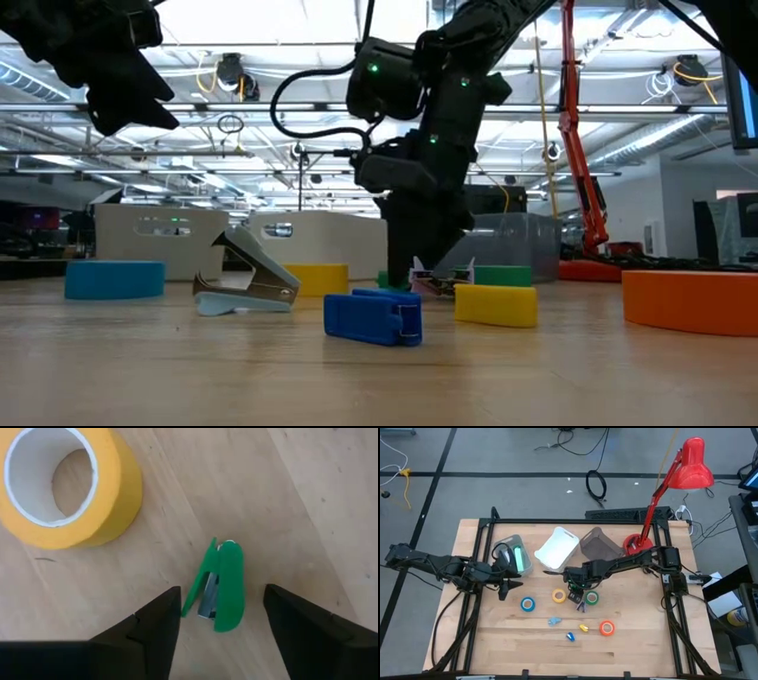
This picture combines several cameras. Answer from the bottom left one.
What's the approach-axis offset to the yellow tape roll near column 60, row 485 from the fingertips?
Roughly 1.5 centimetres
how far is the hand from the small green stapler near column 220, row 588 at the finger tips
Roughly 2.2 centimetres
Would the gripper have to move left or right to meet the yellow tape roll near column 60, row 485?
Left
